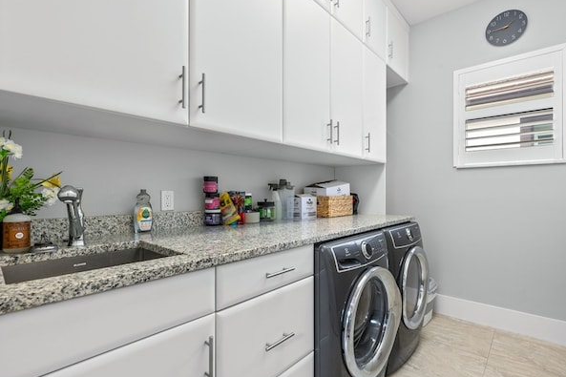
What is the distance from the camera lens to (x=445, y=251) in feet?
8.40

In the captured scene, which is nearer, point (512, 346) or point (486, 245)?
point (512, 346)

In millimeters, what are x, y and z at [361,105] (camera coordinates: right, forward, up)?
(577, 2136, 609)

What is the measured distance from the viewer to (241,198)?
1.79 meters

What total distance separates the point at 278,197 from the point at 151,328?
4.48 ft

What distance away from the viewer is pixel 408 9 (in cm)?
254

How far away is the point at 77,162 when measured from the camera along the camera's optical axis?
4.10ft

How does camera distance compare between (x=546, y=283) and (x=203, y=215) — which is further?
(x=546, y=283)

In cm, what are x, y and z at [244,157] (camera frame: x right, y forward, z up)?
(-25, 192, 20)

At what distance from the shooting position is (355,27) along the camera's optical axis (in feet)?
6.68

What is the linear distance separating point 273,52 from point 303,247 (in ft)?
3.16

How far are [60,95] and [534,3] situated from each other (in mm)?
3048

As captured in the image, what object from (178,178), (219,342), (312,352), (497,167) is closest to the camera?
(219,342)

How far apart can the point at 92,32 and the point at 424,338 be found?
2555mm

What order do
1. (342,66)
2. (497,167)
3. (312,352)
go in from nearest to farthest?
1. (312,352)
2. (342,66)
3. (497,167)

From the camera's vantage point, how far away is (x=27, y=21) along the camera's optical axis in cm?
78

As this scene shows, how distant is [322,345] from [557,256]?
204cm

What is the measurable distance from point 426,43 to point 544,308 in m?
2.40

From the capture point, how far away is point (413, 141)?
2763 millimetres

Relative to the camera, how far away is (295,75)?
1.58 meters

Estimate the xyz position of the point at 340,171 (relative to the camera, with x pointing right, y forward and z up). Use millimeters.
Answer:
(540, 2724, 160)

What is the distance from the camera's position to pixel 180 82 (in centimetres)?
110
